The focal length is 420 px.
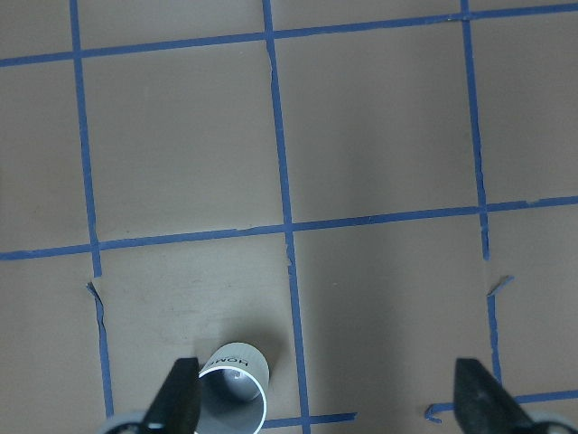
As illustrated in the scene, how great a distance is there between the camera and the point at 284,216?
513 millimetres

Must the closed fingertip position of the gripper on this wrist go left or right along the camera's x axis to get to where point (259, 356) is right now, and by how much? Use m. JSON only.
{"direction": "left", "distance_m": 0.050}

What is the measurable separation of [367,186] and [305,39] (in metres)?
0.195

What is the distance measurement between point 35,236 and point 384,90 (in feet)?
1.518

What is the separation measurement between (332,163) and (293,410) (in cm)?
30.8

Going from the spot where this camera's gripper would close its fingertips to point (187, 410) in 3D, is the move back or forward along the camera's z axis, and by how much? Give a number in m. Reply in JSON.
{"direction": "back", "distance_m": 0.030}

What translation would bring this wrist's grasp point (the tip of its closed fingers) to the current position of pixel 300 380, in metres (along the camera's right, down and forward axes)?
(-0.001, 0.141, 0.354)

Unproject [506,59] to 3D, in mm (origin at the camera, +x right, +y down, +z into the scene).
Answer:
(263, -195, 512)

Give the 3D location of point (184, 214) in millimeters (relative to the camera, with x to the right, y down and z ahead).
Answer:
(-131, -5, 513)

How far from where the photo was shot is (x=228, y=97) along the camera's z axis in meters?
0.513

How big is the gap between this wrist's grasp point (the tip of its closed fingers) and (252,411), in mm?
354

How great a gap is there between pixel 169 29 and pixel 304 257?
0.324 meters

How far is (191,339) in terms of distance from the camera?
514 millimetres

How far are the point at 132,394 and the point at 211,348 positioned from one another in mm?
113

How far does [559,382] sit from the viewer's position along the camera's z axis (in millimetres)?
512

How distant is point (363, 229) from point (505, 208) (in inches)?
6.90

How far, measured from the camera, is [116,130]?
0.513m

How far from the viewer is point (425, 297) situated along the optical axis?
1.683ft

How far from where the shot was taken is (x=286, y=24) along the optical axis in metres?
0.513

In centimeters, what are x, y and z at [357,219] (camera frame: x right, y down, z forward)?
(8.1, 0.1, 51.3)

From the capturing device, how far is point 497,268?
0.513 metres

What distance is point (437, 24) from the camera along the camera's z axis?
1.681ft
